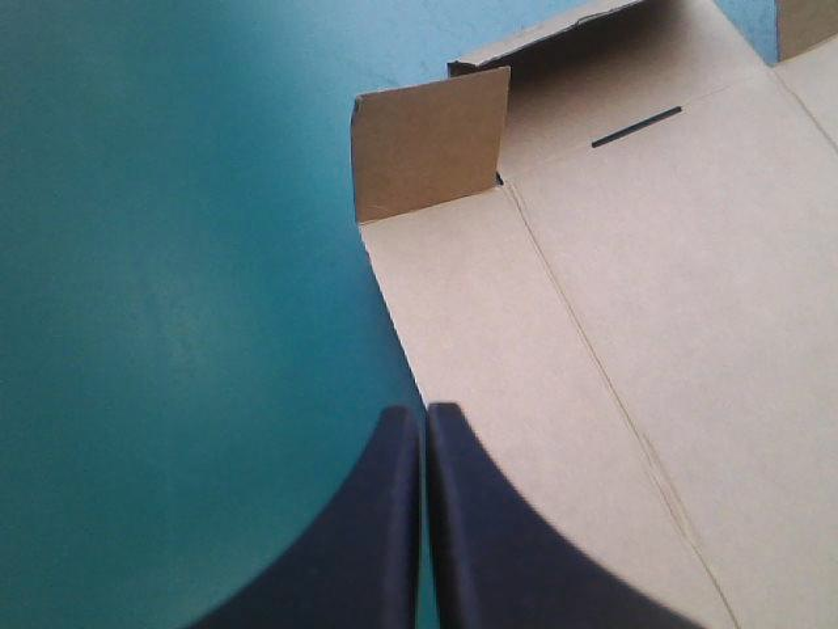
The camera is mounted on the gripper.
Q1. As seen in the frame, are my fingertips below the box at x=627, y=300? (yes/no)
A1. Yes

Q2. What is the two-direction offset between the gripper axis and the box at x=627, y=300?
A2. 4.8 inches right, then 2.7 inches down

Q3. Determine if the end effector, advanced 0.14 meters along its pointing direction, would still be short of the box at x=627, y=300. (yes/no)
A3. Yes

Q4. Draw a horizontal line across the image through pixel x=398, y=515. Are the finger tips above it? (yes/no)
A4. Yes

